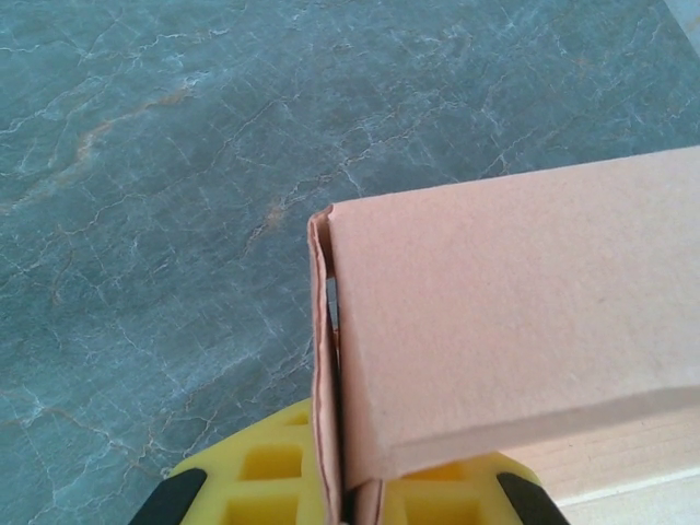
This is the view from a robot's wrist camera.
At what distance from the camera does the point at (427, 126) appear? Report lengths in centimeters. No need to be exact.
33 cm
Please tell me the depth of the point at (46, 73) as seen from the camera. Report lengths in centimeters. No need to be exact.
25 cm
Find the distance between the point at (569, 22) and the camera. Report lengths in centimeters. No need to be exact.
44 cm
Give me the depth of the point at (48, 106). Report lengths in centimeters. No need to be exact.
24 cm
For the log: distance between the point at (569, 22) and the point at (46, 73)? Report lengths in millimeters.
473 mm
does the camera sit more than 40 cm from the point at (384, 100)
no
